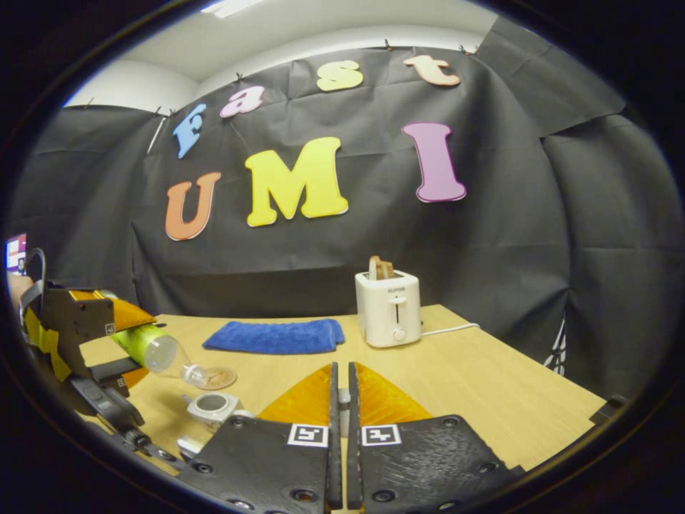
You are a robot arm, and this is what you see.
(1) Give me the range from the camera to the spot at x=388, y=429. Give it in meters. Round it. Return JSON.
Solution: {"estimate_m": 0.06}
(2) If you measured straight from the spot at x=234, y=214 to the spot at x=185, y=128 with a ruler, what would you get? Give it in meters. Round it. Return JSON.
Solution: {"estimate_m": 0.72}
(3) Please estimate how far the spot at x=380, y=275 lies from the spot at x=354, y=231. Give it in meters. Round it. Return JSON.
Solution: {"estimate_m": 0.21}
